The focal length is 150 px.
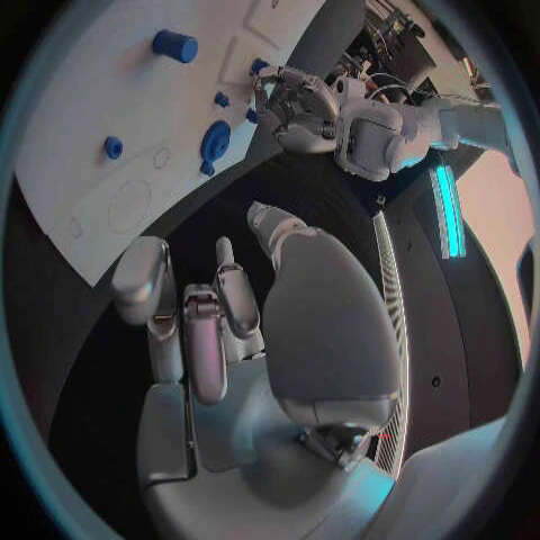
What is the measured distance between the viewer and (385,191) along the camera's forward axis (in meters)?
1.948

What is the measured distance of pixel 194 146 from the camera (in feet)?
0.601

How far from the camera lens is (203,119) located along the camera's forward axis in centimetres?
16.0

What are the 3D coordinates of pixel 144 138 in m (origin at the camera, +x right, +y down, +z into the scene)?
(-0.122, -0.107, 0.104)

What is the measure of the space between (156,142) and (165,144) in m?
0.015

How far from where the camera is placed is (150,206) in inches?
6.88

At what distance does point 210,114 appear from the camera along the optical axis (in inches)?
6.48

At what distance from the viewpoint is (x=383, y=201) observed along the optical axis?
6.704 feet

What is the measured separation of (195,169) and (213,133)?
0.061 meters

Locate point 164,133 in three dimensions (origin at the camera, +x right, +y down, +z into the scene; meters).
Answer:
(-0.112, -0.123, 0.123)

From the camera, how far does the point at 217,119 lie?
7.28 inches

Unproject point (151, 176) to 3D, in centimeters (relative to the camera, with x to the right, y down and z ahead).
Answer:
(-14.1, -9.3, 14.5)

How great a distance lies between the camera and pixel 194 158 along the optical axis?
7.91 inches

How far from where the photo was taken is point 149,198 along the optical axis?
0.537ft
